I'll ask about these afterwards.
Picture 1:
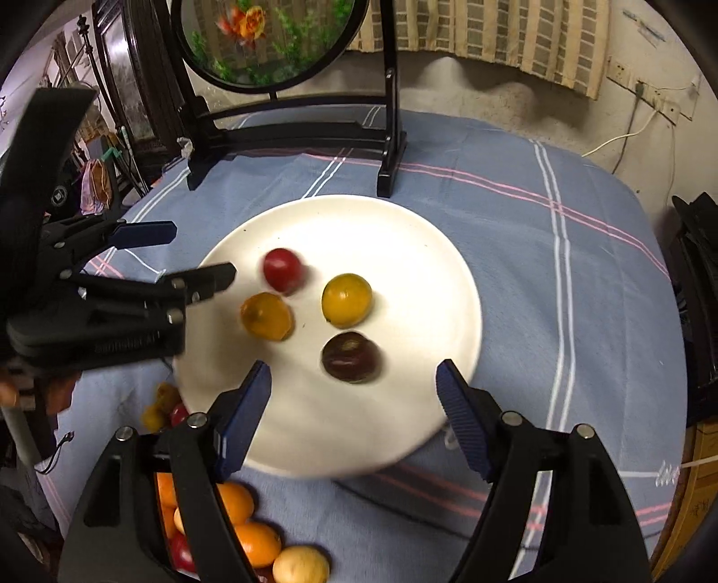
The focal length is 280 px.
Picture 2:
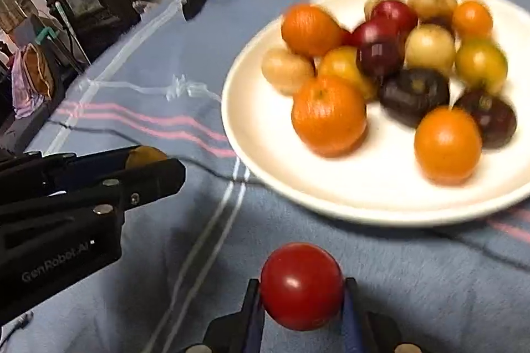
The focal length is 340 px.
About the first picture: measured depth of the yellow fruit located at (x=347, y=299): 20.1 cm.
